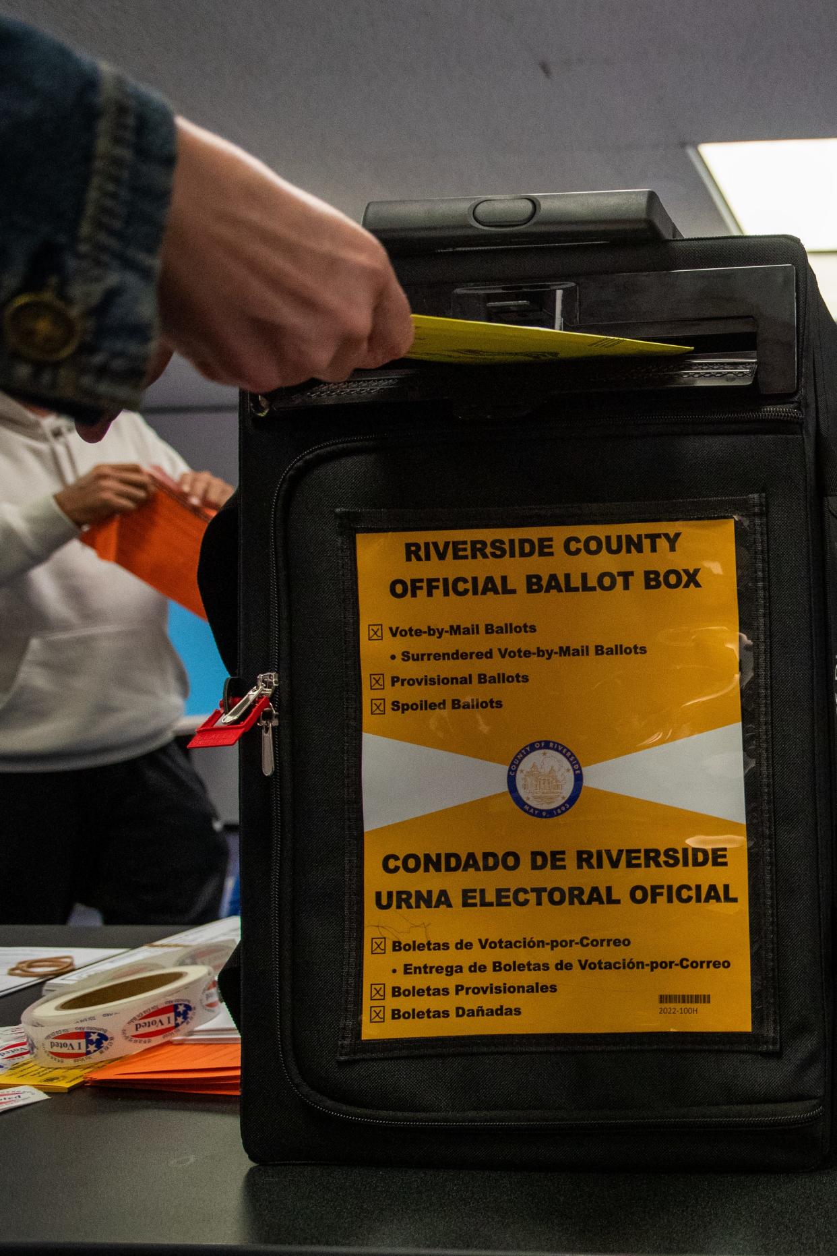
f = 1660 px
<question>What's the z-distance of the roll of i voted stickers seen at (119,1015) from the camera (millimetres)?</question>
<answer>The camera sees the roll of i voted stickers seen at (119,1015) at a depth of 1081 mm.</answer>
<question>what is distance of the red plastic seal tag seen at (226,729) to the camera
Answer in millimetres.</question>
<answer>The picture puts the red plastic seal tag seen at (226,729) at a depth of 869 mm.</answer>
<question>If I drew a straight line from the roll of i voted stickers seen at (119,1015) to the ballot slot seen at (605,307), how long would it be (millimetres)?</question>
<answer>A string stretched from the roll of i voted stickers seen at (119,1015) to the ballot slot seen at (605,307) would measure 552 mm.</answer>
